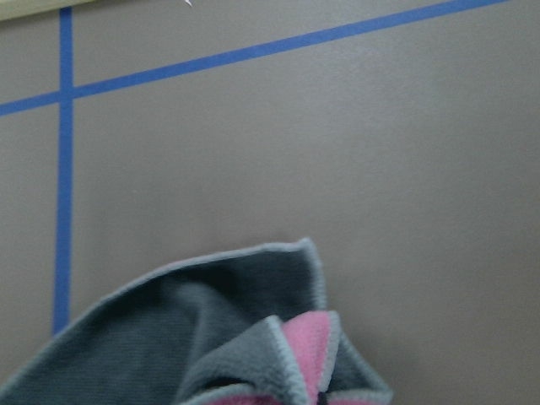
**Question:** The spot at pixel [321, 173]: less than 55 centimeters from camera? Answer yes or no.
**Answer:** Yes.

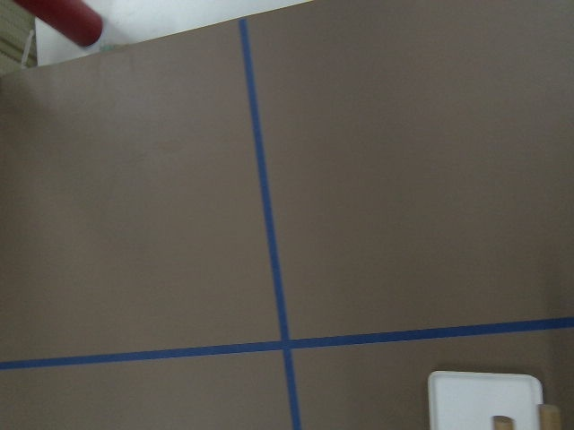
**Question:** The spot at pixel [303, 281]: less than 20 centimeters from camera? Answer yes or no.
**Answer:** No.

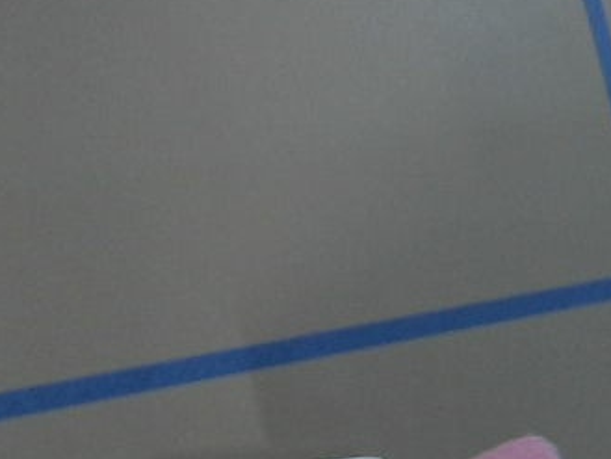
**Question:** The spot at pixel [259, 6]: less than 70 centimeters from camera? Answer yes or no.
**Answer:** Yes.

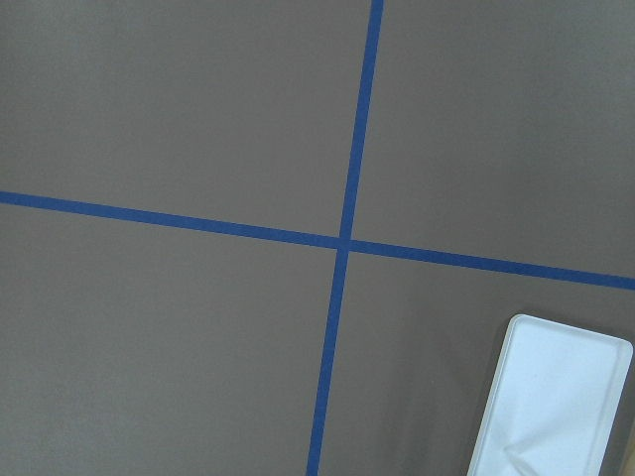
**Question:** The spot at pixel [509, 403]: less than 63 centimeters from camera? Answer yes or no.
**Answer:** Yes.

